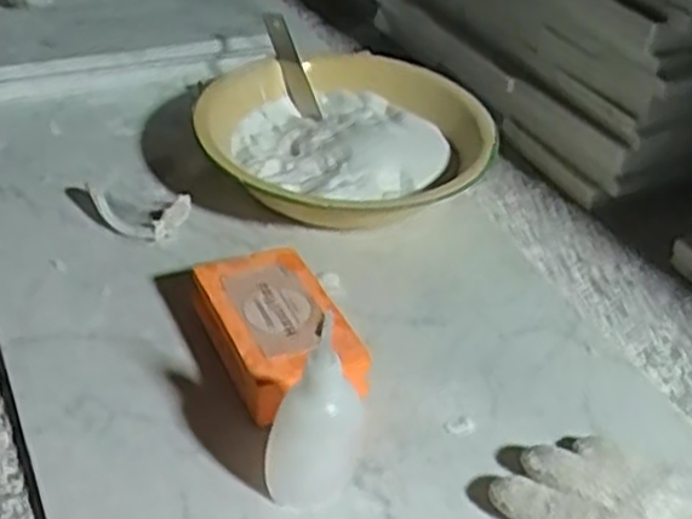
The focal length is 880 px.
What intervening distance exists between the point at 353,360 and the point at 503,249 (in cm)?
16.7

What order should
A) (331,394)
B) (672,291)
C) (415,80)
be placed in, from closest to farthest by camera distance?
(331,394) → (672,291) → (415,80)

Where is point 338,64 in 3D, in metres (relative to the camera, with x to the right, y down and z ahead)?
(-0.005, -0.140, 0.633)

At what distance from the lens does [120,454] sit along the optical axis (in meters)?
0.405

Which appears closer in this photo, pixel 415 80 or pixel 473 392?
pixel 473 392

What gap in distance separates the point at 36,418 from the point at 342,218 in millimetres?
216

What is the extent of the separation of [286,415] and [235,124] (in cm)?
28.7

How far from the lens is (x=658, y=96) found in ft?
1.743

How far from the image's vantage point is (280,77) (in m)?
0.611

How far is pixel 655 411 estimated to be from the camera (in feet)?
1.485

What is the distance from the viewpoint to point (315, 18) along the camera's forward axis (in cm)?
79.7

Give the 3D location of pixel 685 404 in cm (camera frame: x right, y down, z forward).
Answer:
(18.0, 7.7, 46.9)

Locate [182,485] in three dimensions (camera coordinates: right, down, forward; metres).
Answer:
(-0.073, 0.101, 0.392)

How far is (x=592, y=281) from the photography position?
21.34 inches

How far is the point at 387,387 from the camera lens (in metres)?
0.446

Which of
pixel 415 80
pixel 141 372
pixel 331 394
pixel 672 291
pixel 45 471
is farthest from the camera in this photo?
pixel 415 80

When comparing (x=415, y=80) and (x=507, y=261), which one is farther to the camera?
(x=415, y=80)

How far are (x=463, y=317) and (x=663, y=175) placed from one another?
18.0 cm

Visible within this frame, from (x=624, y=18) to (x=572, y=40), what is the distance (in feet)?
0.147

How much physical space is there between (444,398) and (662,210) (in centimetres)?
22.0

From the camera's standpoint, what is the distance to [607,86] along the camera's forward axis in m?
0.555

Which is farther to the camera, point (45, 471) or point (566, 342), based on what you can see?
point (566, 342)

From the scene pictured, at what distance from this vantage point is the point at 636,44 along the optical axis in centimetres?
52.8
